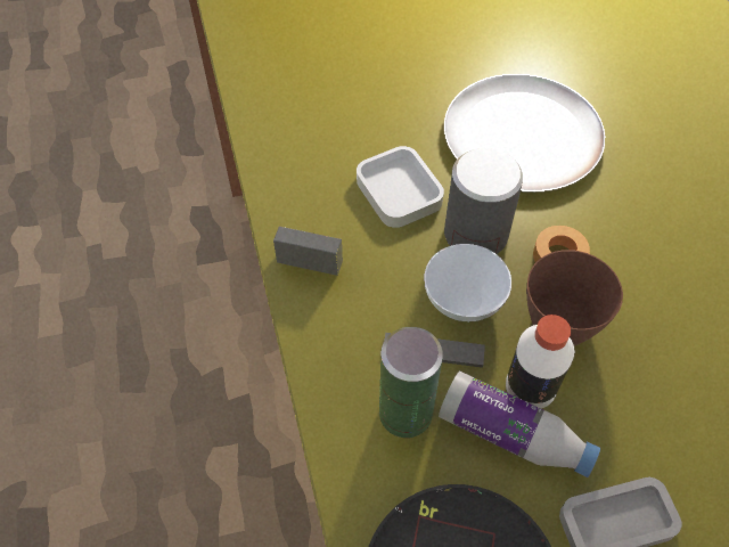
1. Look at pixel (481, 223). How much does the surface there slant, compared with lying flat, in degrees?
90
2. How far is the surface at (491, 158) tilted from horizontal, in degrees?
0
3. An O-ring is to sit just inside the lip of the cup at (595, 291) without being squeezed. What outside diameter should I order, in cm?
9.2
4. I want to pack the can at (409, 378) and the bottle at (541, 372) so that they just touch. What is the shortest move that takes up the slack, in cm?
8.0
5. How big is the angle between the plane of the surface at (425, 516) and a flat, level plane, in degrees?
17
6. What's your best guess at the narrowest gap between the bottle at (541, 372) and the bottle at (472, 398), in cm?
0.8
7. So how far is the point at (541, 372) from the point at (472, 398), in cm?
7.0
